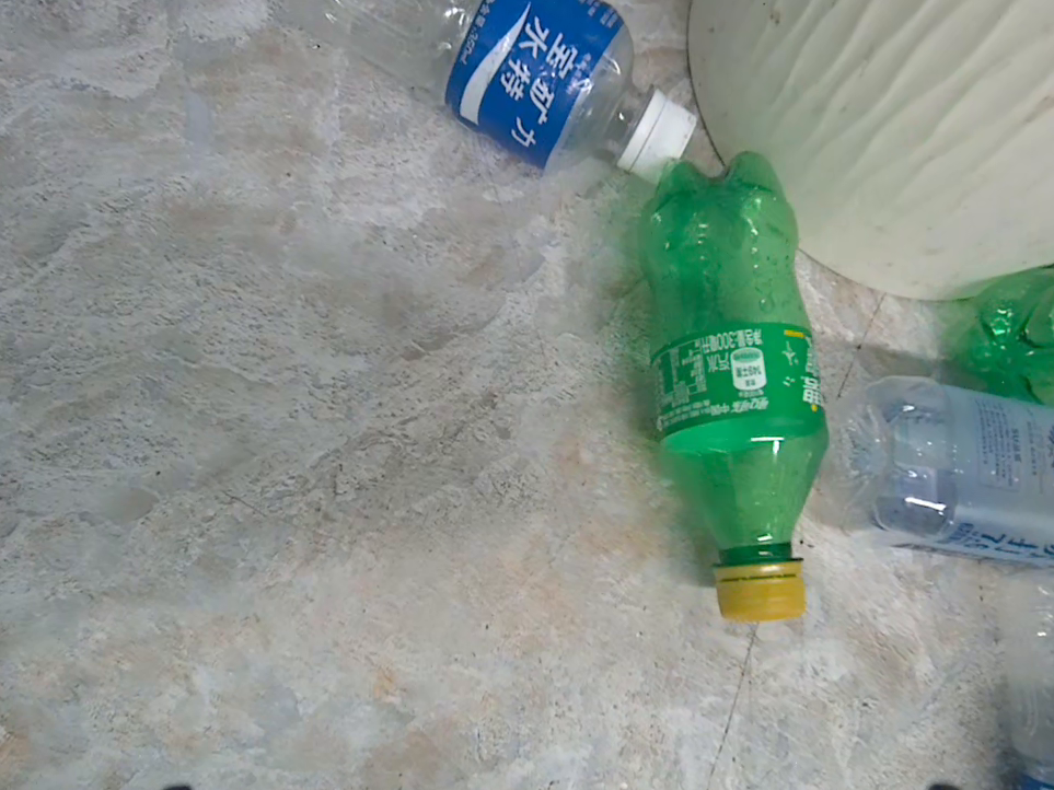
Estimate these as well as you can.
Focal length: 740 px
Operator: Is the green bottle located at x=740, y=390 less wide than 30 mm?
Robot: Nope
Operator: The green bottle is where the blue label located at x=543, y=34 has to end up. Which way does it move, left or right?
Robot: right
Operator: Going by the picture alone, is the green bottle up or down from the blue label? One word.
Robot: down
